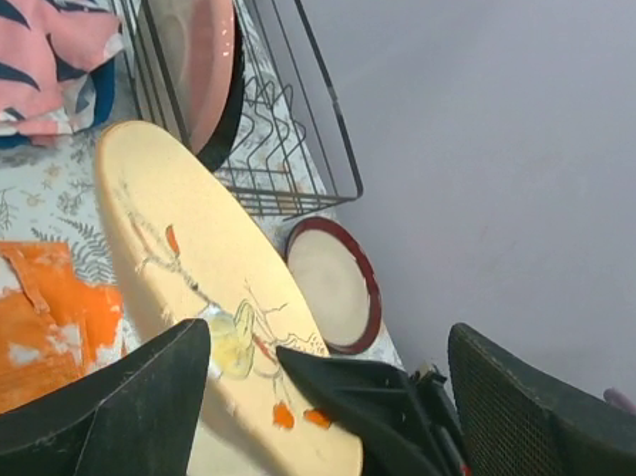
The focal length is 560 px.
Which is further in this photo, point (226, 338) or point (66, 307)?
point (66, 307)

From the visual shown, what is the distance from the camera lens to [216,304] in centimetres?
26.5

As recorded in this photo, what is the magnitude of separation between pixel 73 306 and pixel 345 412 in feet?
0.952

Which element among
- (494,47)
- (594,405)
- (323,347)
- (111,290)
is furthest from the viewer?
(494,47)

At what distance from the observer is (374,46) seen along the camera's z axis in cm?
84.8

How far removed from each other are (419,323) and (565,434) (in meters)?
0.831

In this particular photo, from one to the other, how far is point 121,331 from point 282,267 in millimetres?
220

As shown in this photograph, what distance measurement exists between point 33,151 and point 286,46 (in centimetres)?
50.1

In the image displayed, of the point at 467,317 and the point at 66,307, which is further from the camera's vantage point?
the point at 467,317

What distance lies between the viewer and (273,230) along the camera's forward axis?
2.480 feet

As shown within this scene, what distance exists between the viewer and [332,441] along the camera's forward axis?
0.903ft

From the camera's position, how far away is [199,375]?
140mm

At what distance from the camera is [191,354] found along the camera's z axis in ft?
0.435

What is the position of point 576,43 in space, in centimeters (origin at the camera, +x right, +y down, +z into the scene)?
(32.6, -24.5, 70.1)

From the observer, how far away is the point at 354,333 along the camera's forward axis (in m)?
0.790

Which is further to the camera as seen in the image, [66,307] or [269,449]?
[66,307]

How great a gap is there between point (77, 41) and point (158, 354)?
50.0cm

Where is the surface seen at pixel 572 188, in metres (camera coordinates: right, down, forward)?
(0.336, -0.065, 0.729)

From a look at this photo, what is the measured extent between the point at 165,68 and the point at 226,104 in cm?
9.2

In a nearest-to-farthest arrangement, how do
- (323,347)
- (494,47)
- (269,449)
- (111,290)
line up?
(269,449)
(323,347)
(111,290)
(494,47)

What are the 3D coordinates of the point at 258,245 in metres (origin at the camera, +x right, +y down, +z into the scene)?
(-0.037, 0.005, 0.348)

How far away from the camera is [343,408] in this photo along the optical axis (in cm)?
29.4

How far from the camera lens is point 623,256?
70.7cm
